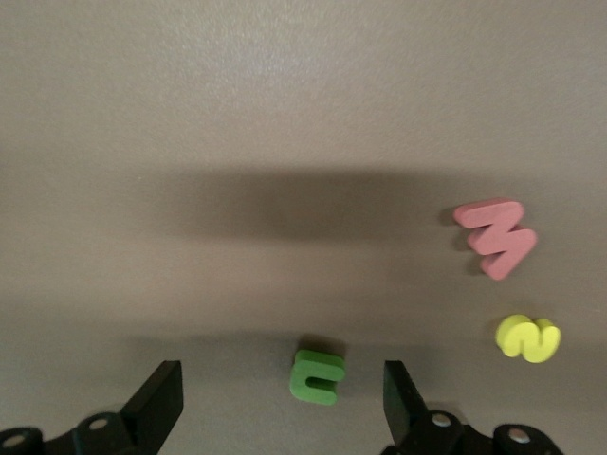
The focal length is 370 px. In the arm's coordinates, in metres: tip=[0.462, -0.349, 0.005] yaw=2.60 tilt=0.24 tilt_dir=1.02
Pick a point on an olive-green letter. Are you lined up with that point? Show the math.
Olive-green letter: pixel (317, 375)
Where the gripper would land: (284, 353)
Offset right in the picture ≈ 0.016 m
Offset up in the picture ≈ -0.007 m
Picture right, in the arm's axes = (cos(yaw), sin(yaw)) = (cos(2.60), sin(2.60)) = (-0.857, 0.516)
Picture up, in the arm's axes = (-sin(yaw), cos(yaw)) = (-0.516, -0.857)
Move = offset right * picture right + offset up * picture up = 0.016 * (-0.857, 0.516) + (-0.007) * (-0.516, -0.857) = (-0.010, 0.014) m
Target = tip + move = (0.462, -0.349) + (-0.010, 0.014) = (0.452, -0.335) m
Length of the move = sqrt((-0.010)^2 + 0.014^2) = 0.017 m
Lined up (within 0.02 m)? 0.017 < 0.02, so yes
